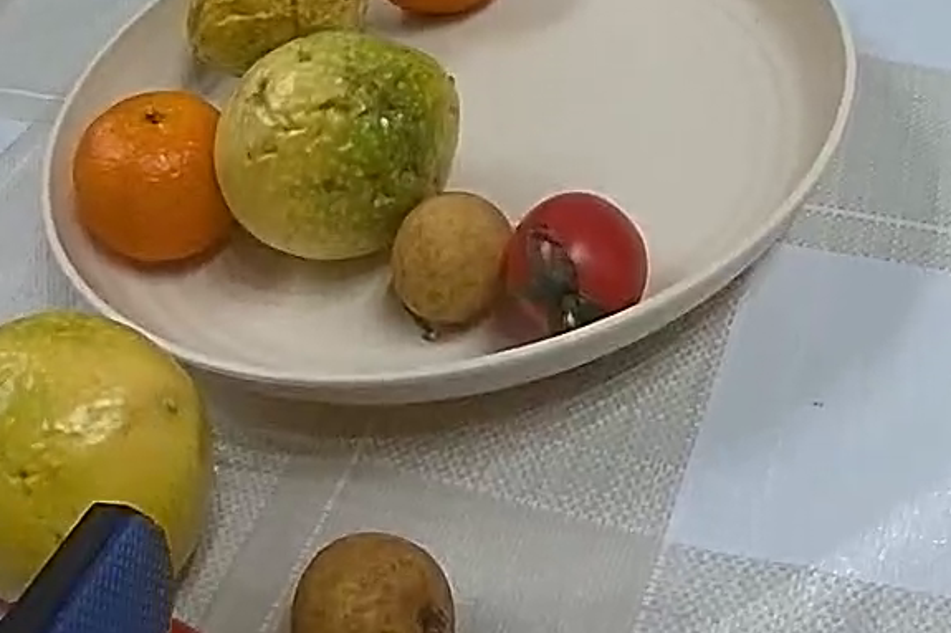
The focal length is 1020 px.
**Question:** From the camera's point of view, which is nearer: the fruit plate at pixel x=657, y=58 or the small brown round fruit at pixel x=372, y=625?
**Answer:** The small brown round fruit.

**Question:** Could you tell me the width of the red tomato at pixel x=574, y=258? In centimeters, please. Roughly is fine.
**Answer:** 3cm.

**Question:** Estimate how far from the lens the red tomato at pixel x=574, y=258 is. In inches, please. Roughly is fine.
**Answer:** 8in.

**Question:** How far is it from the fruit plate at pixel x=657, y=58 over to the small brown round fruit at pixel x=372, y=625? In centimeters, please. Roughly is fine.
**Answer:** 18cm.

